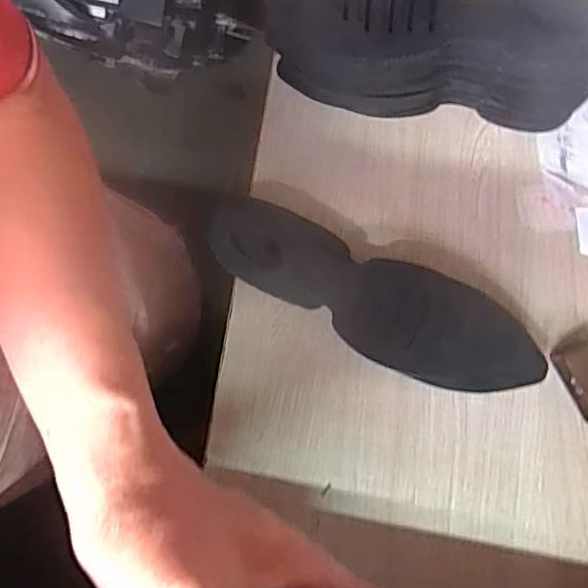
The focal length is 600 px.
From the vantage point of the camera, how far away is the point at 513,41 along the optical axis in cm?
48.5

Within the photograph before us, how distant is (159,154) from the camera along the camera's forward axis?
1.34 m

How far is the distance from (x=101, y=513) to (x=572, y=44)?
1.620 feet

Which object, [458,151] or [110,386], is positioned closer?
[110,386]

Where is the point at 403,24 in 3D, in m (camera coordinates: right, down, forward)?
(0.092, -0.227, 0.471)

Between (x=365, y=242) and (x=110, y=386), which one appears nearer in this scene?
(x=110, y=386)

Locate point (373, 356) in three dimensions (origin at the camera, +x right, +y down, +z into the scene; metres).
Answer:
(0.075, 0.053, 0.562)

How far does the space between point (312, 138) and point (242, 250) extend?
15.0cm

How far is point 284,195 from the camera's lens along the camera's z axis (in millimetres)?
602

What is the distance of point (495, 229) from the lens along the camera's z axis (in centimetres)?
59.5

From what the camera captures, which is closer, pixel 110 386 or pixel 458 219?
pixel 110 386

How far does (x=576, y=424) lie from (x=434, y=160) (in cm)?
28.6

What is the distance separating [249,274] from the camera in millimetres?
561

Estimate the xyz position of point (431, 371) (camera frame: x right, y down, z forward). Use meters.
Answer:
(0.126, 0.066, 0.554)

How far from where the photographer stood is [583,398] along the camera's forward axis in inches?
22.14

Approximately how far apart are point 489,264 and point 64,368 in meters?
0.44

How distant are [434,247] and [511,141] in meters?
0.14

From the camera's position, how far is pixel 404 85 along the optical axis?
1.710 ft

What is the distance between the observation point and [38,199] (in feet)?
0.91

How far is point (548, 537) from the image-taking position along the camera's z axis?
55.7cm

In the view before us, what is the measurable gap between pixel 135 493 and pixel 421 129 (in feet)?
1.58
